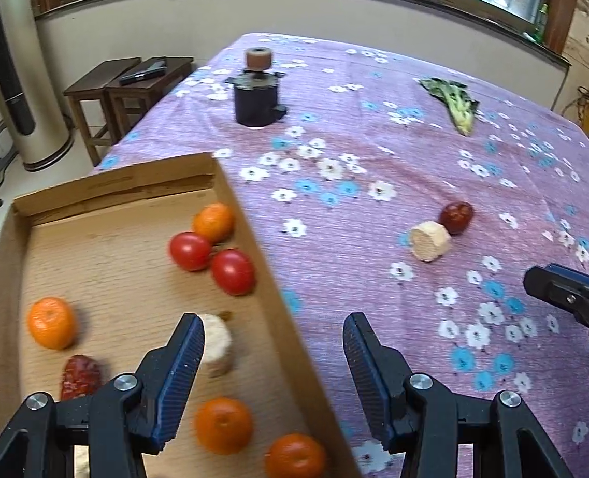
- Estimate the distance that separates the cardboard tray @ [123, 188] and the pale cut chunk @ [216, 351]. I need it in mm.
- It's about 177 mm.
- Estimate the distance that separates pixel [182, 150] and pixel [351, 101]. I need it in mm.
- It's about 259 mm.
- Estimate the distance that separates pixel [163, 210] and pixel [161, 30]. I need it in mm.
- It's about 1413 mm.
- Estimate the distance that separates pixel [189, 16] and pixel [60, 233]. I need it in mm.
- It's about 1358 mm.
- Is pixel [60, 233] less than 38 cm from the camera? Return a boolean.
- True
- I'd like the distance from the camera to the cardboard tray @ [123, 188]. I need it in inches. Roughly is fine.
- Approximately 10 in.
